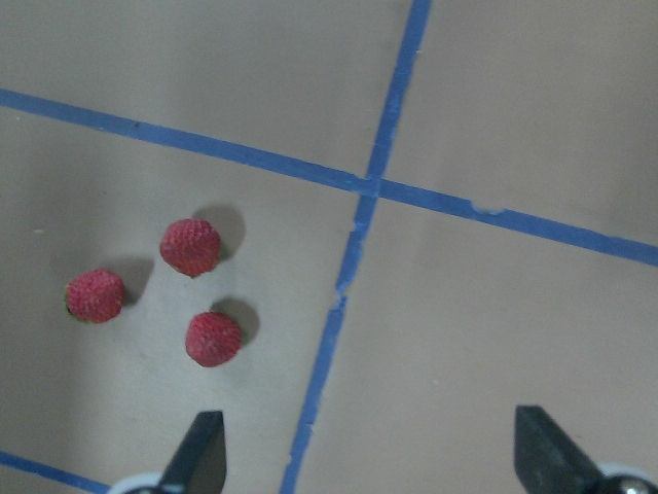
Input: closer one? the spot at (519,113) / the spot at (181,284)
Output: The spot at (519,113)
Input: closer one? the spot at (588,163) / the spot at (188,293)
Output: The spot at (588,163)
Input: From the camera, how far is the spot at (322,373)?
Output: 28.0 centimetres
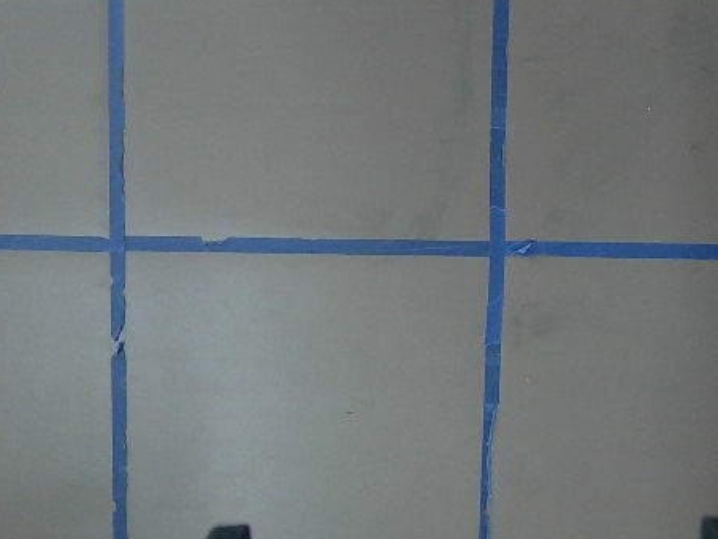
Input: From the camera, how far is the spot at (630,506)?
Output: 46.8 centimetres
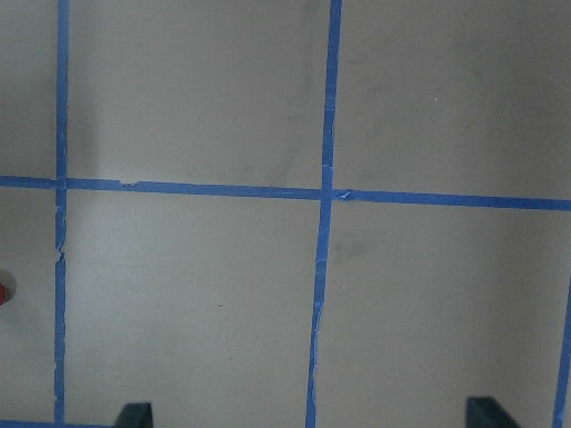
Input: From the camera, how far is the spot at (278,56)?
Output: 46.4 centimetres
